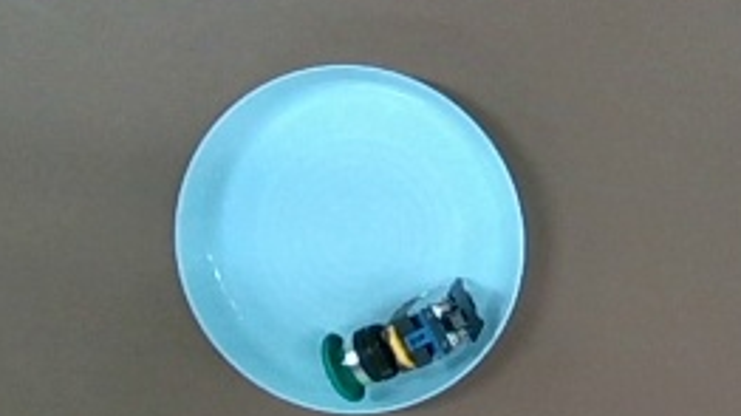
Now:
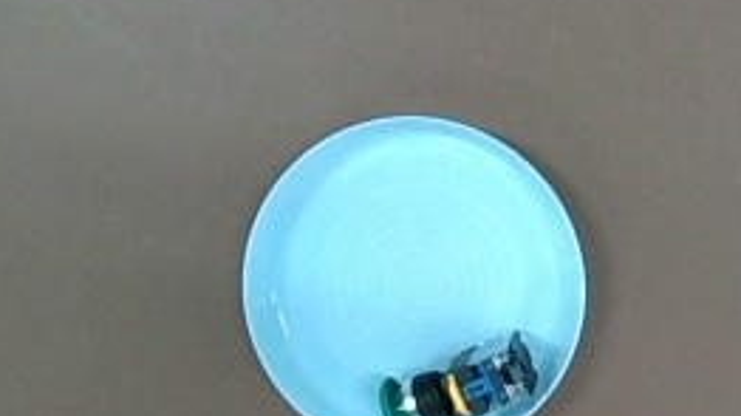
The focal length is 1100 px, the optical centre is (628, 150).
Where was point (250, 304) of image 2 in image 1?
[185, 268]
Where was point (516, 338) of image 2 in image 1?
[457, 285]
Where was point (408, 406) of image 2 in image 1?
[351, 360]
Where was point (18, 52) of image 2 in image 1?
out of view
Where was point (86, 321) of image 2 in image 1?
[22, 294]
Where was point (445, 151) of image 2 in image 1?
[375, 99]
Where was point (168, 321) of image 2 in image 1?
[105, 289]
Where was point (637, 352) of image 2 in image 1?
[584, 293]
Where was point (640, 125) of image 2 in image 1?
[572, 61]
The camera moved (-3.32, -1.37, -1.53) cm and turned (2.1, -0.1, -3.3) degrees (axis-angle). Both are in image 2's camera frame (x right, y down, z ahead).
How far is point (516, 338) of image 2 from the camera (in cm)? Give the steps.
Match in image 1: (457, 285)
Lens distortion: small
With the camera's turn undone = (457, 285) rotated by (-2.1, 0.1, 3.3) degrees = (449, 316)
Parallax in x = 449 - 516 = -67 px
Pixels from centre = 449 - 628 = -179 px
Depth = (focal length × move right - pixels from centre × move ahead) / parallax = (1100 × (-3.32) - (-179) × (-1.53)) / (-67) = (-3652 - 273.87) / (-67) = -3925.87 / (-67) = 58.6 cm
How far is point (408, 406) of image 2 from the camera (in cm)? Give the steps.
Match in image 1: (351, 360)
Lens distortion: small
With the camera's turn undone = (351, 360) rotated by (-2.1, 0.1, 3.3) degrees = (338, 386)
Parallax in x = 338 - 408 = -70 px
Pixels from centre = 338 - 628 = -290 px
Depth = (focal length × move right - pixels from centre × move ahead) / parallax = (1100 × (-3.32) - (-290) × (-1.53)) / (-70) = (-3652 - 443.7) / (-70) = -4095.7 / (-70) = 58.5 cm
